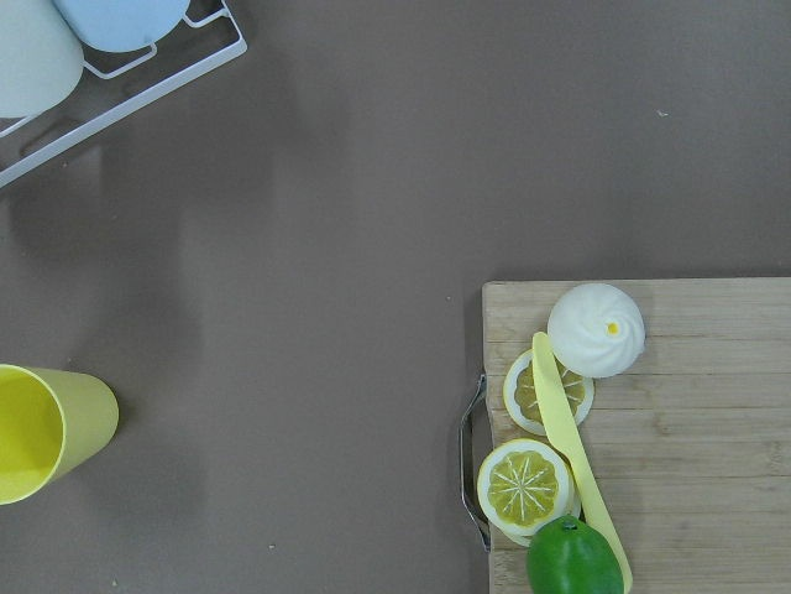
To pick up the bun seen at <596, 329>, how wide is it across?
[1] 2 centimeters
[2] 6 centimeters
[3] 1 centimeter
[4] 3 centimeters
2
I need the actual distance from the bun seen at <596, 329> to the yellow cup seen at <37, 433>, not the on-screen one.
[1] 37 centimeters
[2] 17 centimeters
1
